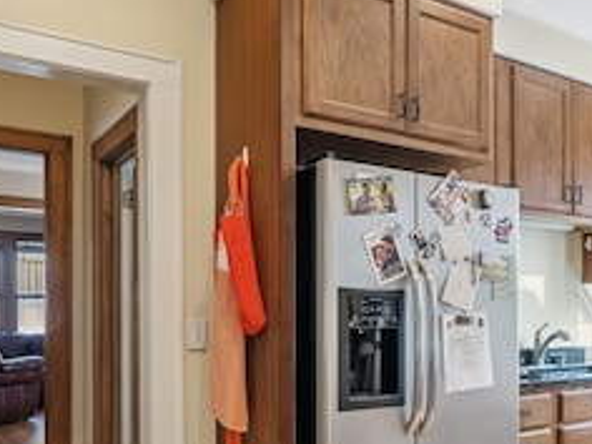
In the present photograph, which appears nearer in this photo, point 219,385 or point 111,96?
point 219,385

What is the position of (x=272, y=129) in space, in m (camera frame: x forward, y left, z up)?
(2.67, 0.06, 0.30)

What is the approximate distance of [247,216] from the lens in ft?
9.02

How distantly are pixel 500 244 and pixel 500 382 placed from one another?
21.1 inches

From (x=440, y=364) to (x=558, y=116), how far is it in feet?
5.98

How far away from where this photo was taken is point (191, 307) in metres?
3.00

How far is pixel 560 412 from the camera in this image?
10.5ft

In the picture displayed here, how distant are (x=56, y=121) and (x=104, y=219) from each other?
68cm

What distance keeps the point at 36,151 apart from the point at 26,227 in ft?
21.4

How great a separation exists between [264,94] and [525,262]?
2005 mm

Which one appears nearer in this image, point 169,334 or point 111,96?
point 169,334

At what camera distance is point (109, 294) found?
439 centimetres

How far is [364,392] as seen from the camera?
2512mm

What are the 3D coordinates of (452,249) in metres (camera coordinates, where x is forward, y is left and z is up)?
(2.69, -0.58, -0.10)

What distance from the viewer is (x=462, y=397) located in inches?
104

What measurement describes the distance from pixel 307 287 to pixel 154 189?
0.75 metres

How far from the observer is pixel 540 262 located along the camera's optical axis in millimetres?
4123

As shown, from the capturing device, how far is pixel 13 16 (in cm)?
285

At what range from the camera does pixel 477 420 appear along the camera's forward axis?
8.76ft

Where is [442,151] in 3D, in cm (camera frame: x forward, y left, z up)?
(296, -59, 28)
